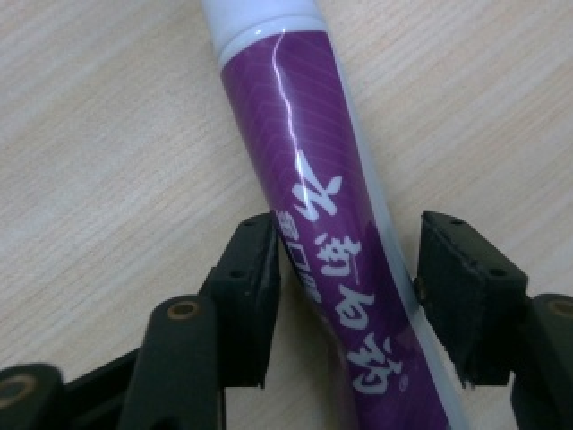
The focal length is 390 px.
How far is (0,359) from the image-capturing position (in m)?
0.112

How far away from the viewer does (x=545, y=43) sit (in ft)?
0.369

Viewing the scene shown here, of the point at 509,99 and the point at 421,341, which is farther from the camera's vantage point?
the point at 509,99

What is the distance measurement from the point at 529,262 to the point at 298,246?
0.082 metres

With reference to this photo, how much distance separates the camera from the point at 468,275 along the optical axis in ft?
0.220

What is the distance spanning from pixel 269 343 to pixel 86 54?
9.3cm

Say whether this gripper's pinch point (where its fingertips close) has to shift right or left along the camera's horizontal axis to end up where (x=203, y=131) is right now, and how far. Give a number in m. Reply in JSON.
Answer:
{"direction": "left", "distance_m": 0.042}

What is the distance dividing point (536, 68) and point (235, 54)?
0.095 meters

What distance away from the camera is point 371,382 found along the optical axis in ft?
0.247

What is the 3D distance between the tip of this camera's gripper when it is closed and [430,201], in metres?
0.026

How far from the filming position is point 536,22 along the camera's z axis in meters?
0.112

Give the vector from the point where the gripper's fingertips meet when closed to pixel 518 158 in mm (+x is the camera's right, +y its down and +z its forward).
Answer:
(52, -25, 1)

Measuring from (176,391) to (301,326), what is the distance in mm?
66

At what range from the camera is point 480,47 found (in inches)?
4.42

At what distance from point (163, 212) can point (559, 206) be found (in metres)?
0.118

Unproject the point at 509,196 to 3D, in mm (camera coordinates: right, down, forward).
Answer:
(68, -6, 113)

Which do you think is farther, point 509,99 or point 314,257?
point 509,99

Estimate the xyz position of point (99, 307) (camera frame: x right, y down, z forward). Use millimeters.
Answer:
(-51, 26, 112)

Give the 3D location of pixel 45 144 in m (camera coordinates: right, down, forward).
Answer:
(-0.065, -0.019, 0.111)

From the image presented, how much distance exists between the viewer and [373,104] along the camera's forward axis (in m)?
0.112

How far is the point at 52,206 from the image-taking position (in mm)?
111

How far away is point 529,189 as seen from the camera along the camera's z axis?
4.44 inches

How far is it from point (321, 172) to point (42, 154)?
8.3 cm

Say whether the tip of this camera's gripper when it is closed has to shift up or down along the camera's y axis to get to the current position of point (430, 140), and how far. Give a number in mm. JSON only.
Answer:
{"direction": "up", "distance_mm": 30}

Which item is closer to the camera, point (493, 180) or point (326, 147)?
point (326, 147)
